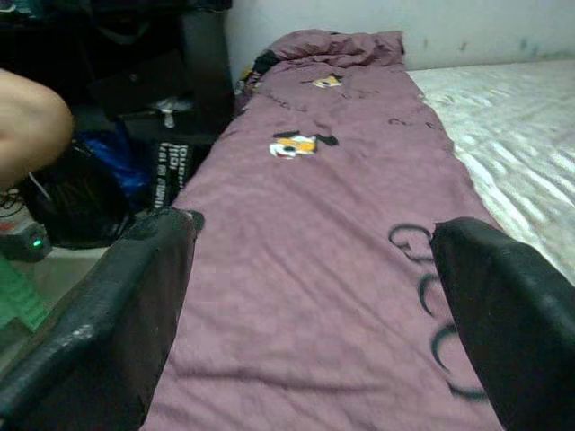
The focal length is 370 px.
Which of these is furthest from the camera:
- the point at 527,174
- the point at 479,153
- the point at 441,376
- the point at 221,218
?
the point at 479,153

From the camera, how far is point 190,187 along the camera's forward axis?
58.3cm

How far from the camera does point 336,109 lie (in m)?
0.827

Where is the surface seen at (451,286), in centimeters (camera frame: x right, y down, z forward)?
(4.2, 1.9, 9.5)

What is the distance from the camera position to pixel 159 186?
3.498 ft

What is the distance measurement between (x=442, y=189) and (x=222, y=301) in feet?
0.987

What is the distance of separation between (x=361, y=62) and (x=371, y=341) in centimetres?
108.3

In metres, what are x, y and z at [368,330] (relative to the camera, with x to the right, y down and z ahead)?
(0.062, 0.090, 0.282)

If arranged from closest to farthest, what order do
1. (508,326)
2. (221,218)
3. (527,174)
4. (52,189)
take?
(508,326) < (221,218) < (527,174) < (52,189)

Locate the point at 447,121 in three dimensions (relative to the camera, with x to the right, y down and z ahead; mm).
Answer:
(337, -195, 775)

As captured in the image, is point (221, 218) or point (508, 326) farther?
point (221, 218)

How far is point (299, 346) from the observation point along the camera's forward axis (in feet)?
0.901

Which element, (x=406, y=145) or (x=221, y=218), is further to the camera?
(x=406, y=145)

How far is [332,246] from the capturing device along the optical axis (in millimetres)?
382

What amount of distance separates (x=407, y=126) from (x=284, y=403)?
0.584 metres

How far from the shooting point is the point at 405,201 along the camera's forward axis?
0.443 meters

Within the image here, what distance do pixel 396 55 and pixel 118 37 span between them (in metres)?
0.797

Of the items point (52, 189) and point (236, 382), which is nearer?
point (236, 382)

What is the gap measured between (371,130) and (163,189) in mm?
643

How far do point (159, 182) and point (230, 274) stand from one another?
0.785 m

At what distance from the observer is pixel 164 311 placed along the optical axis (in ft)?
0.252

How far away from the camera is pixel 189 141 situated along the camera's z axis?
1.041 meters

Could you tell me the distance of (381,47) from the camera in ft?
3.786
